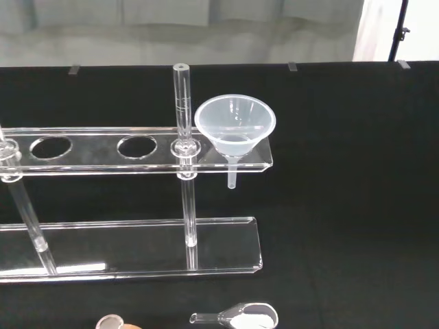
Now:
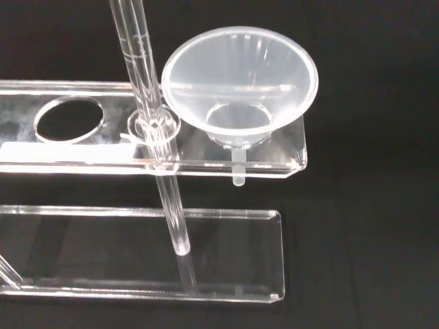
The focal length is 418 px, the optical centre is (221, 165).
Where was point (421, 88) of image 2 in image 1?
[345, 139]
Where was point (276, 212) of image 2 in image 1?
[252, 218]
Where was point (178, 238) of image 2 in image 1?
[190, 233]
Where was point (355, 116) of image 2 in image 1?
[302, 158]
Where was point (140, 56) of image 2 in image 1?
[184, 108]
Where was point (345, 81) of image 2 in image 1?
[294, 136]
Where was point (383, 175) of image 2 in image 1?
[322, 194]
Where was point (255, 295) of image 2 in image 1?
[242, 268]
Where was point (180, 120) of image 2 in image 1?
[200, 145]
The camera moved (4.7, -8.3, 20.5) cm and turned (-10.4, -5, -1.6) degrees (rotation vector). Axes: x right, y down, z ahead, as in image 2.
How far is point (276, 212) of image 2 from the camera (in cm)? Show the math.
Match in image 1: (252, 218)
Lens distortion: small
Without the rotation = (252, 218) rotated by (10.4, 5, 1.6) degrees = (288, 143)
Parallax in y = 143 - 212 = -69 px
Pixels from centre = 143 - 165 = -22 px
Depth = (focal length * move down - pixels from centre * move ahead) / parallax = (418 * (-8.3) - (-22) * 20.5) / (-69) = (-3469.4 - (-451)) / (-69) = -3018.4 / (-69) = 43.7 cm
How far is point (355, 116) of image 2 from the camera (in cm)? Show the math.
Match in image 1: (302, 158)
Lens distortion: small
Without the rotation = (302, 158) rotated by (10.4, 5, 1.6) degrees = (344, 83)
Parallax in y = 83 - 116 = -33 px
Pixels from centre = 83 - 165 = -82 px
Depth = (focal length * move down - pixels from centre * move ahead) / parallax = (418 * (-8.3) - (-82) * 20.5) / (-33) = (-3469.4 - (-1681)) / (-33) = -1788.4 / (-33) = 54.2 cm
